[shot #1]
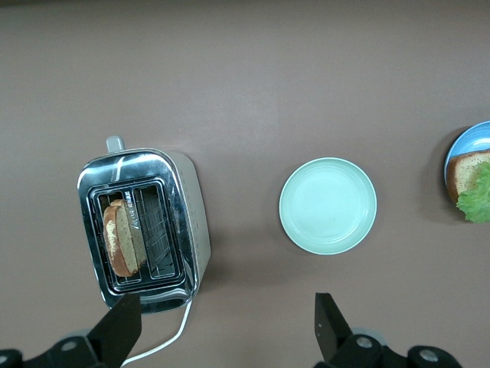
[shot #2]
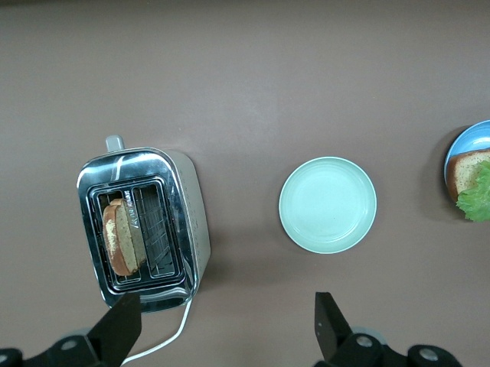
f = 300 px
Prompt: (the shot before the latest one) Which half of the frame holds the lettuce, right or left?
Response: right

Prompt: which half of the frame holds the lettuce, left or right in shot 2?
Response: right

